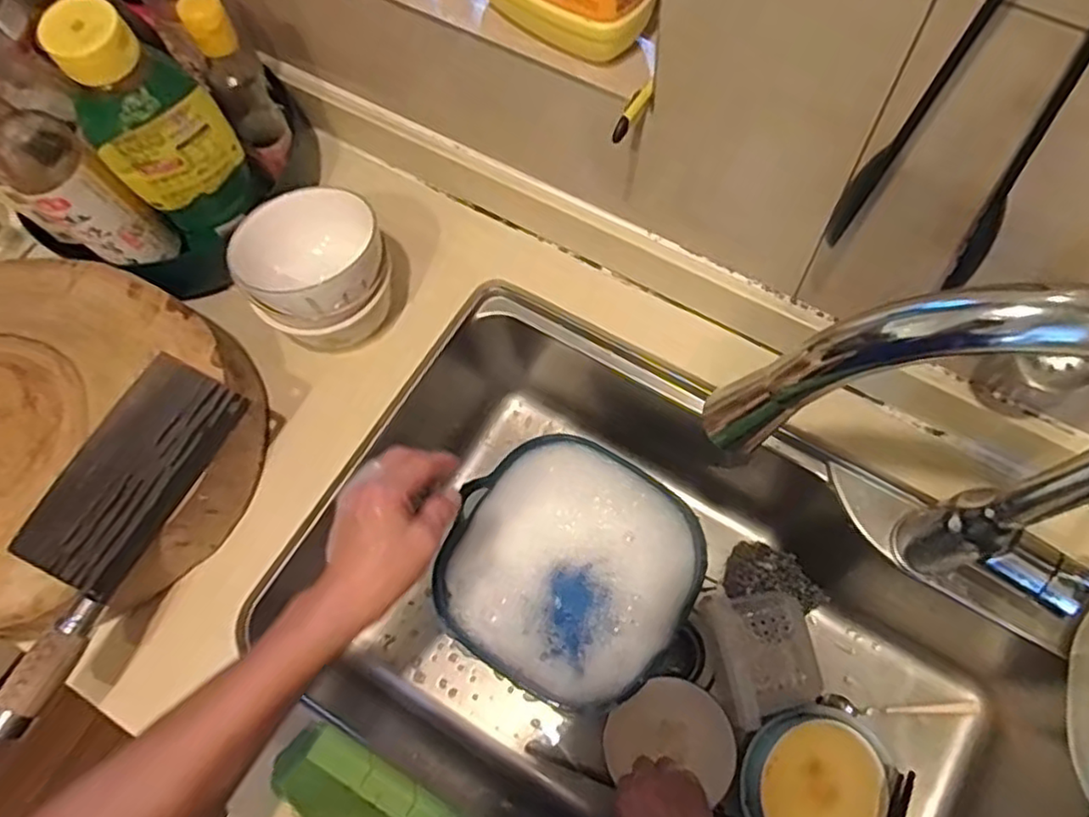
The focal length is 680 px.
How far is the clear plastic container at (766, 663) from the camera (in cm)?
64.7
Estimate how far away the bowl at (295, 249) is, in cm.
58.4
